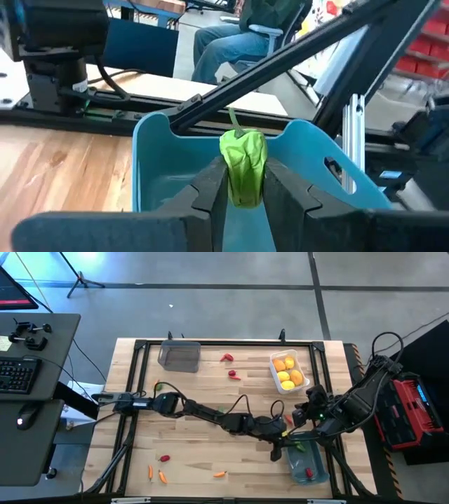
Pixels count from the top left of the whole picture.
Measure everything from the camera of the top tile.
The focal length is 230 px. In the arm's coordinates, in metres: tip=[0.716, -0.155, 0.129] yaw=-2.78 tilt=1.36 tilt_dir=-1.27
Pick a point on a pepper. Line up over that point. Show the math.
Pepper: at (244, 166)
Going straight down, the gripper lands at: (246, 168)
Error right in the picture ≈ -0.004 m
Error up in the picture ≈ -0.009 m
Picture right, in the arm's axes = (cos(yaw), sin(yaw)) = (cos(-2.78), sin(-2.78)) = (-0.935, -0.354)
Picture up, in the arm's axes = (-sin(yaw), cos(yaw)) = (0.354, -0.935)
Move = error right * picture right + error up * picture up = -0.004 * (-0.935, -0.354) + (-0.009) * (0.354, -0.935) = (0.001, 0.010) m
New position = tip + move = (0.716, -0.155) + (0.001, 0.010) = (0.717, -0.145) m
Length of the move = sqrt(0.001^2 + 0.010^2) = 0.010 m
Already lined up (within 0.02 m)? 0.010 < 0.02, so yes
